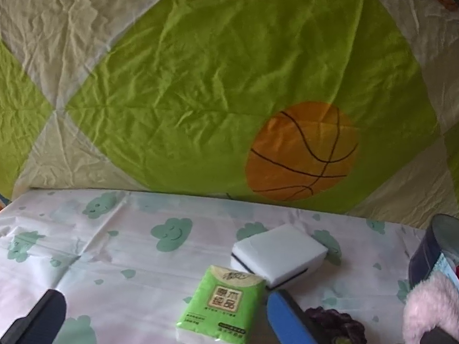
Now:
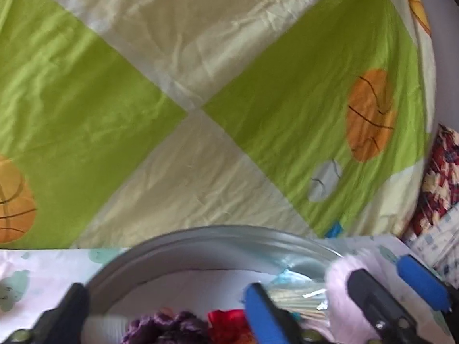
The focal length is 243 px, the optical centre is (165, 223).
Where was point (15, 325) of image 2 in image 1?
[356, 278]
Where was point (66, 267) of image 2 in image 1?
[358, 231]
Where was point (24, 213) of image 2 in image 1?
[334, 176]
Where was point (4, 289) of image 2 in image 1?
hidden
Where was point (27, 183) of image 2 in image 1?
[355, 152]
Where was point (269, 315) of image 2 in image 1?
on the gripper
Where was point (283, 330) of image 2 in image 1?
on the gripper
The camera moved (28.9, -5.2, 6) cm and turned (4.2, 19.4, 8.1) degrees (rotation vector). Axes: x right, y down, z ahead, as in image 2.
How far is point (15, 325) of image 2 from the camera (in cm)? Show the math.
Match in image 1: (356, 278)
Lens distortion: too large to triangulate
Depth: about 19.5 cm
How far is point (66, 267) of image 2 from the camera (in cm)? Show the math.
Match in image 1: (358, 231)
Lens distortion: too large to triangulate
Depth: about 27.8 cm
